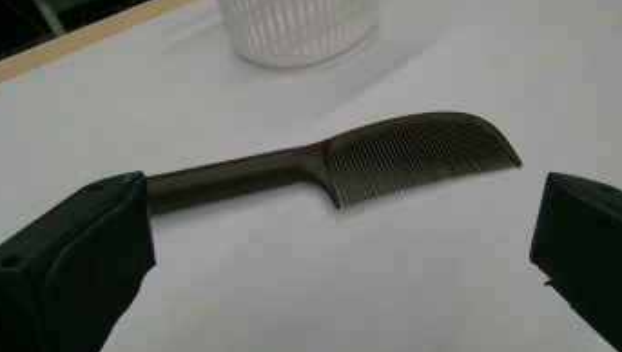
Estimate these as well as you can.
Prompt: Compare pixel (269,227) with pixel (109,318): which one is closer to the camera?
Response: pixel (109,318)

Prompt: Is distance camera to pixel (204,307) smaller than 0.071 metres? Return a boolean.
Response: false

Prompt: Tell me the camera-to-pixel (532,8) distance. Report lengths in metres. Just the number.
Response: 0.328

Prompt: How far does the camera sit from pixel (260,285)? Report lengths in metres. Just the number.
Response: 0.177

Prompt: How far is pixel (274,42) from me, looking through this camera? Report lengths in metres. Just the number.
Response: 0.281

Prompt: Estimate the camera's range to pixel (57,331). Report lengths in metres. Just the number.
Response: 0.063

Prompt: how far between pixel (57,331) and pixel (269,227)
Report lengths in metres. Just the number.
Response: 0.138

